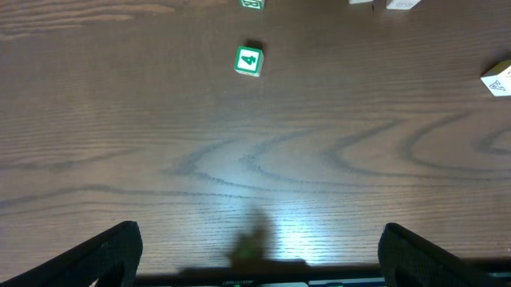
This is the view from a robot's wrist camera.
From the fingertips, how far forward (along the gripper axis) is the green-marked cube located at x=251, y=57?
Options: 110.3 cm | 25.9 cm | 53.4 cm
25.9 cm
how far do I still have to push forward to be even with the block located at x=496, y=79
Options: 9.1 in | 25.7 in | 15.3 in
9.1 in
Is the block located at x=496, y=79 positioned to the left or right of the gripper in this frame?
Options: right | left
right
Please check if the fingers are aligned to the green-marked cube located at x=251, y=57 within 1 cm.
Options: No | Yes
No
